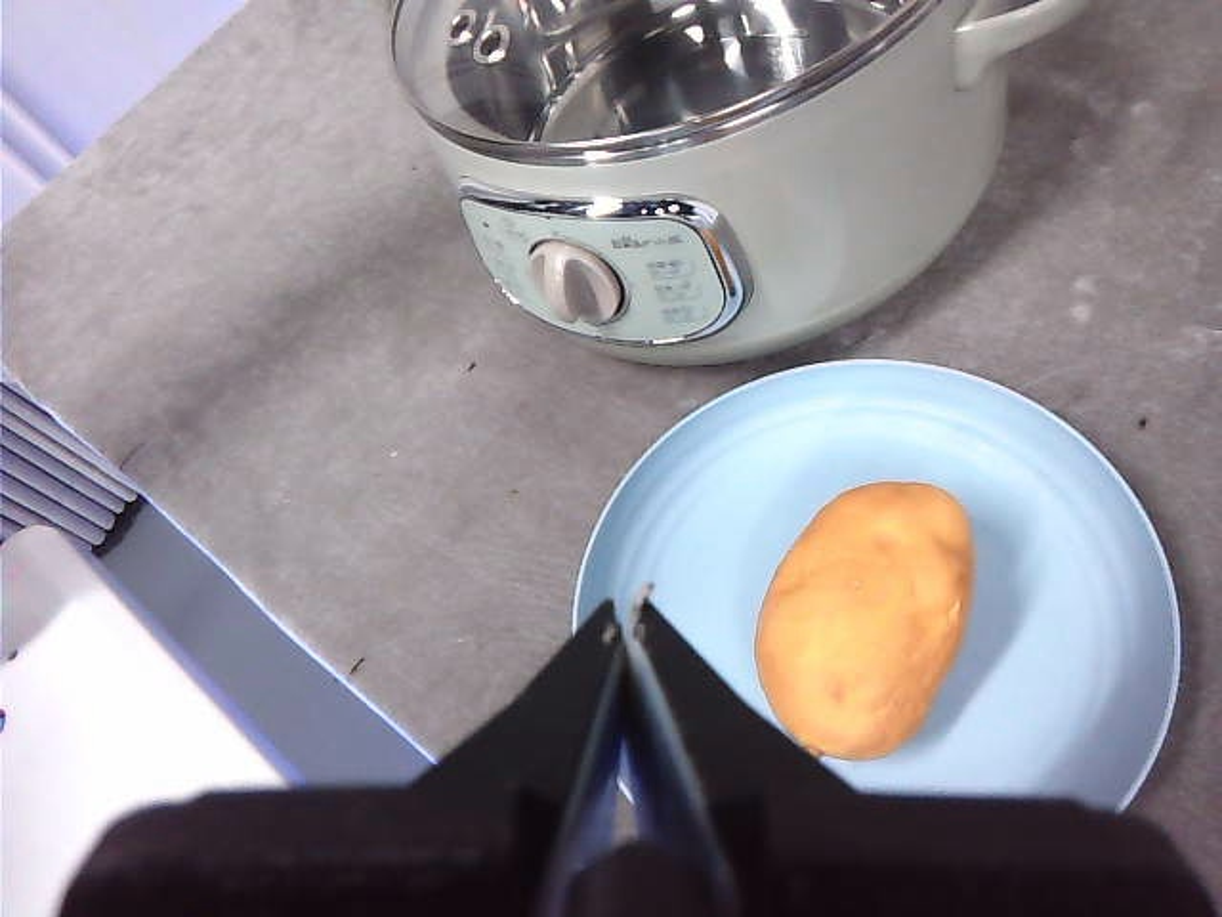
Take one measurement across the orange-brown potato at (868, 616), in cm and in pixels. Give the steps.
Physical span ≈ 6.0 cm
Edge pixels: (776, 572), (954, 658)
Span in pixels = √((954 − 776)² + (658 − 572)²) = 198 px
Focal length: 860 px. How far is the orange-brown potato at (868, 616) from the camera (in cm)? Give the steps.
Depth = focal length × physical span ÷ span in pixels = 860 × 6.0 ÷ 198 = 26.1 cm
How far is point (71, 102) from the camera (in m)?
1.252
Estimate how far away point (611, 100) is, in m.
0.415
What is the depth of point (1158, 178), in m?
0.374
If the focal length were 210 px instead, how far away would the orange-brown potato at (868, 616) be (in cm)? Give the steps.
Depth = focal length × physical span ÷ span in pixels = 210 × 6.0 ÷ 198 = 6.4 cm
